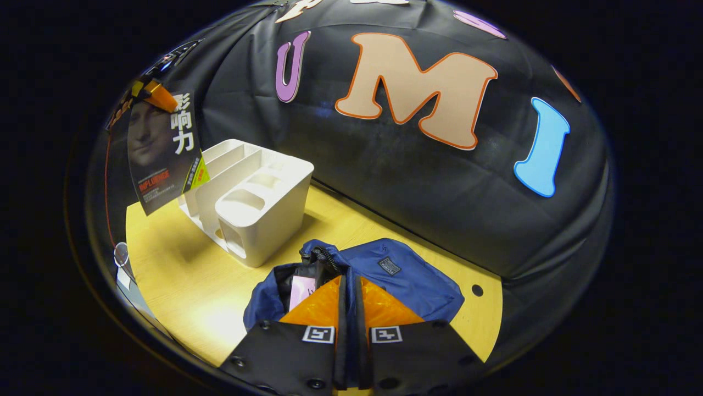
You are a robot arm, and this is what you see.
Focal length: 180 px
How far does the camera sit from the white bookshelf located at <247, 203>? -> 28.8 centimetres
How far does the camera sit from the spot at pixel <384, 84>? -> 30.5 centimetres
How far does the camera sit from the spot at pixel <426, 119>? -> 31.5 centimetres
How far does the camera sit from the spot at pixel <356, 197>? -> 56.2 centimetres
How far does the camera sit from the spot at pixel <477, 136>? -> 27.8 centimetres
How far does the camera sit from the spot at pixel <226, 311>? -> 18.3 centimetres
